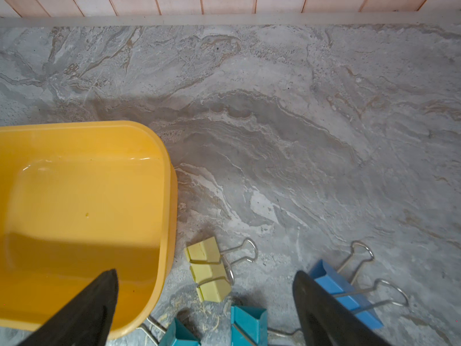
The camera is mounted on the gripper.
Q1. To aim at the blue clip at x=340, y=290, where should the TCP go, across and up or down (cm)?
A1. Right: 11.4 cm / down: 6.9 cm.

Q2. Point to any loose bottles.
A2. I'd need a view that shows the loose bottles, and this one doesn't.

